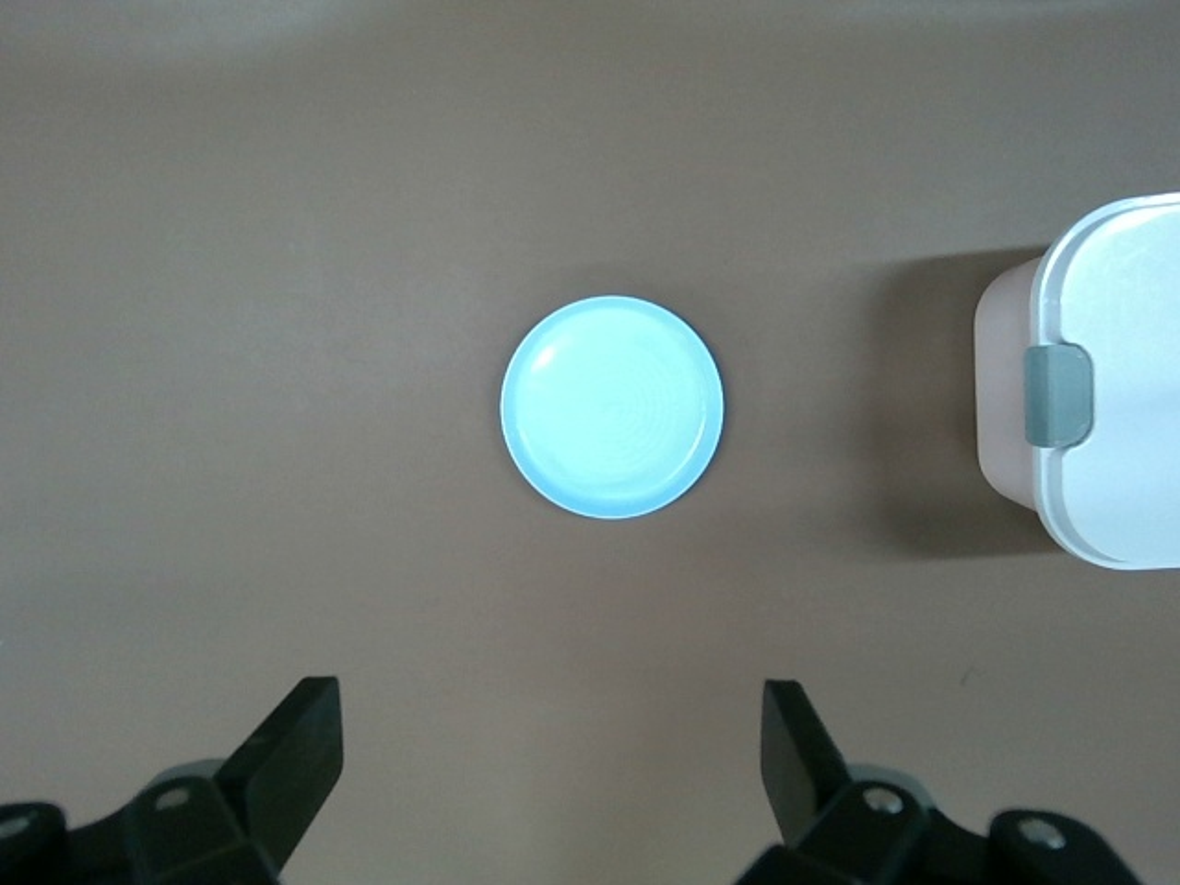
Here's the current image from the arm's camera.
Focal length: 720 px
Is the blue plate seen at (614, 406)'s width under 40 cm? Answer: Yes
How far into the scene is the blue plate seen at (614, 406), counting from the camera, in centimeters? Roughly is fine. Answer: 61 cm
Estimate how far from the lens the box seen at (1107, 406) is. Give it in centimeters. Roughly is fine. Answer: 45 cm
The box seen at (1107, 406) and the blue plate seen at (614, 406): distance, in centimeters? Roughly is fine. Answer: 35 cm
